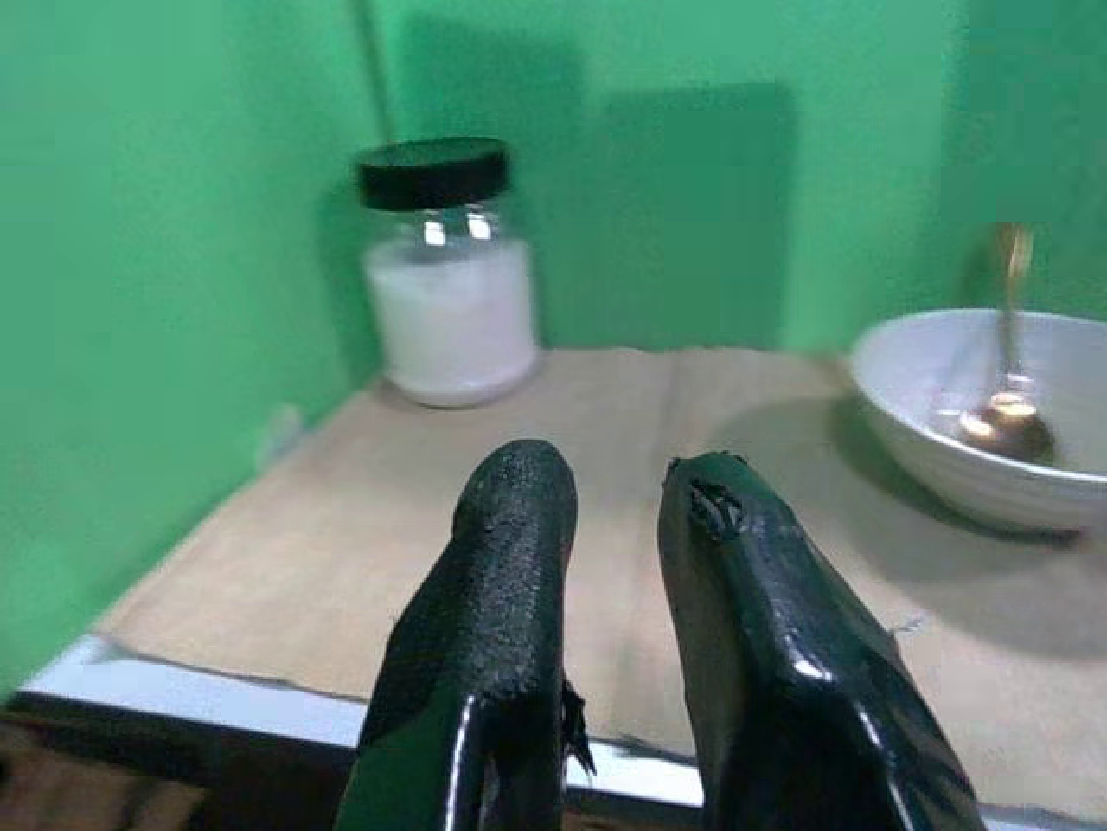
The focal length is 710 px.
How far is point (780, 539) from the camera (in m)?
0.071
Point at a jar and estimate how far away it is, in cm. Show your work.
Position in the image: (445, 277)
Edges: (367, 281), (530, 263)
Span in pixels = sqrt((530 - 367)^2 + (281 - 263)^2) = 164 px
Real span: about 10.5 cm
Distance = focal length * real span / span in pixels = 710 * 10.5 / 164 = 45.5 cm
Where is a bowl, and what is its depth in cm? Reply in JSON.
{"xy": [986, 407], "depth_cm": 37.3}
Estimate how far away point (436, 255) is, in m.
0.427
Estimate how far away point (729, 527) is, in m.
0.074
